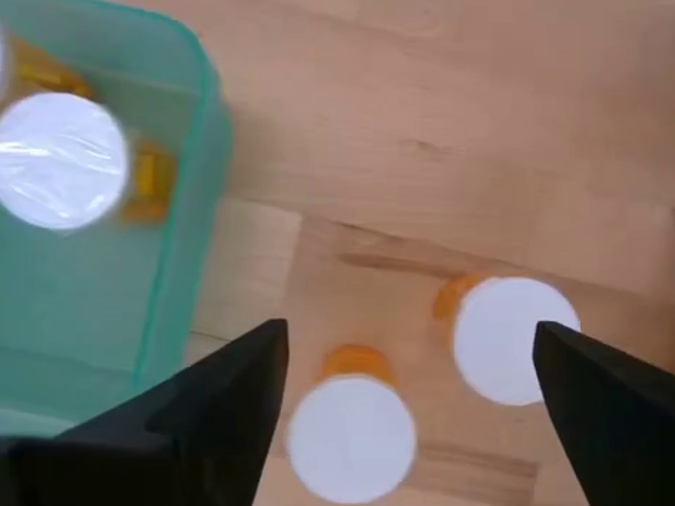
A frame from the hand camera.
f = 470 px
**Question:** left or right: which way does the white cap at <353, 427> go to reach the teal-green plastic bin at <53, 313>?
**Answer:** Left

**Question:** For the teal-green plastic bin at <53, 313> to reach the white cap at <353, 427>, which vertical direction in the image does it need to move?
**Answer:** Down

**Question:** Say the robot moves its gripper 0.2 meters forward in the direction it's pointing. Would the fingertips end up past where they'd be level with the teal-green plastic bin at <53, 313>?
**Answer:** Yes

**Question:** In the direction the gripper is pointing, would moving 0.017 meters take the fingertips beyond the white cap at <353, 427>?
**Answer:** No

